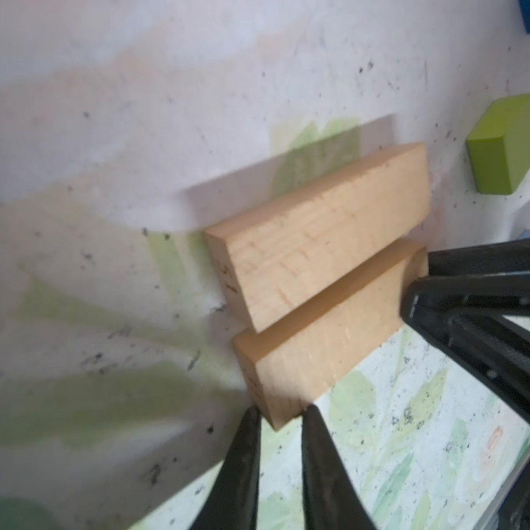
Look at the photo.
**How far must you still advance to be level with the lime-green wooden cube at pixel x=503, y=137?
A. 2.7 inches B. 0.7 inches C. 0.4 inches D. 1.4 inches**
A. 2.7 inches

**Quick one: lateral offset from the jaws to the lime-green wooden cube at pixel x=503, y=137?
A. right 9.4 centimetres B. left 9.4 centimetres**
A. right 9.4 centimetres

